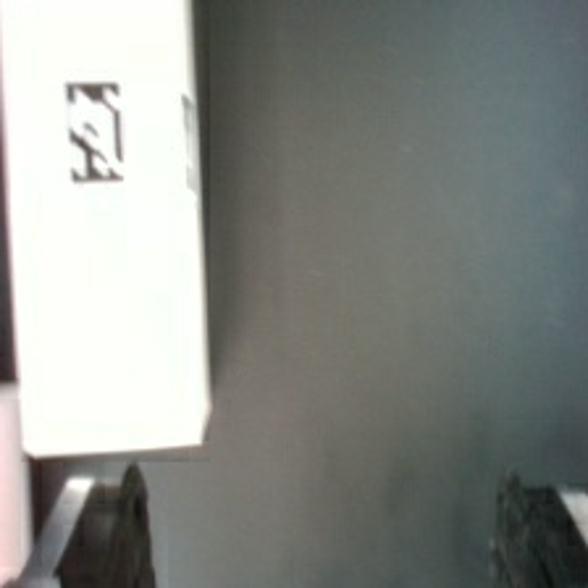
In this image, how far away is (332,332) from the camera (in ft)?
0.595

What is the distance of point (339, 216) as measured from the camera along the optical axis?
0.591ft

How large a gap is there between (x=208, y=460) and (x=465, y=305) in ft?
0.392

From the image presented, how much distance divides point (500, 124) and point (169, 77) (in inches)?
5.50

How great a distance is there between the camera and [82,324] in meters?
0.142

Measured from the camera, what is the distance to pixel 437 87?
0.182 metres

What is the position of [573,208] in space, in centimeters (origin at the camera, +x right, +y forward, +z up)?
(12.4, 18.7, 2.0)

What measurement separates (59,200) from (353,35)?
120mm

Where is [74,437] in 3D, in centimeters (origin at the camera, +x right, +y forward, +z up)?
(-7.6, 14.2, -2.8)

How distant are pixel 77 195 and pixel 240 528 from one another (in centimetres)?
10.0

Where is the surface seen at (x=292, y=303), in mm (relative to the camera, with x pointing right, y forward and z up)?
(-2, 180, -3)

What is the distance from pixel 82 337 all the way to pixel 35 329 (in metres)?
0.016

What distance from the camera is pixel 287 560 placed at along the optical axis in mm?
183

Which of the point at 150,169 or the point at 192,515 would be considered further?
the point at 192,515

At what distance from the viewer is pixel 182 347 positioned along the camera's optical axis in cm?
14.5

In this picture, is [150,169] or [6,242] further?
[6,242]

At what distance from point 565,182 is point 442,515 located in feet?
0.331

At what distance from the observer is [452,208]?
0.602ft

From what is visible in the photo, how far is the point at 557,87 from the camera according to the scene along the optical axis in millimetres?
186

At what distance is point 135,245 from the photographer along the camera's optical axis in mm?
143

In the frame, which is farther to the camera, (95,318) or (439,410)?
(439,410)
